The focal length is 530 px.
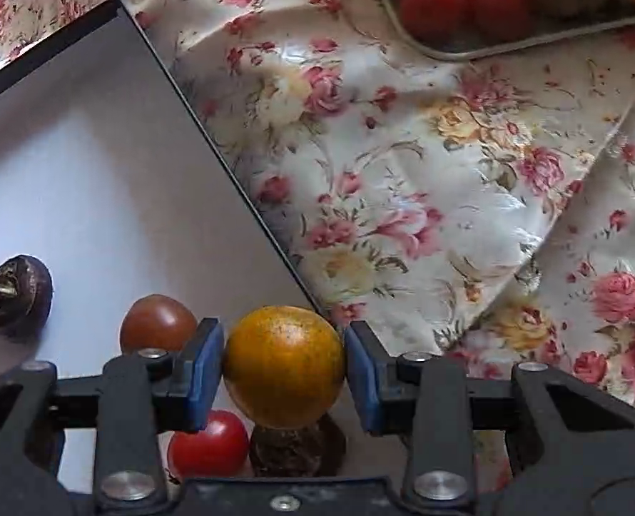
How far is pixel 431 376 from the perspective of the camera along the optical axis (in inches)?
3.56

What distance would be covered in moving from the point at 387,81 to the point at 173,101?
0.116 meters

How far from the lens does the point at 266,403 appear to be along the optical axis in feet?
0.419

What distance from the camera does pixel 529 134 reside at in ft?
0.734

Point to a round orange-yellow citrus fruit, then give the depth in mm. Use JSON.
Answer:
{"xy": [284, 367], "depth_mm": 125}

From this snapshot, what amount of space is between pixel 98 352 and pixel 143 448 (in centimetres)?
19.2

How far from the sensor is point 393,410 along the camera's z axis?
3.78 inches

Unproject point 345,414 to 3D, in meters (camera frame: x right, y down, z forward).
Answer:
(0.012, 0.066, 0.218)

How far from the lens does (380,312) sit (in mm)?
217

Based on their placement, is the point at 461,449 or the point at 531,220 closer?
the point at 461,449

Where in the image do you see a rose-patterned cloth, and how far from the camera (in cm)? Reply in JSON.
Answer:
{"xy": [418, 135], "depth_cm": 22.5}

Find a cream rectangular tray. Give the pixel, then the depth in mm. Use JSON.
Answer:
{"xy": [461, 49], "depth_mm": 233}

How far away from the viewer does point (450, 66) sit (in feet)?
0.763

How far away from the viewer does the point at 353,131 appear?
22.8 cm

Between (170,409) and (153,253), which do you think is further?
(153,253)

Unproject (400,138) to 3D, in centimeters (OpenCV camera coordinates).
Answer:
(3.7, -5.1, 22.6)

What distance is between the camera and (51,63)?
0.843 ft

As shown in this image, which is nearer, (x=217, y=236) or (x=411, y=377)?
(x=411, y=377)

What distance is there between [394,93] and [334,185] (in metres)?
0.050

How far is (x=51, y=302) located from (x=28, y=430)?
20.3 centimetres
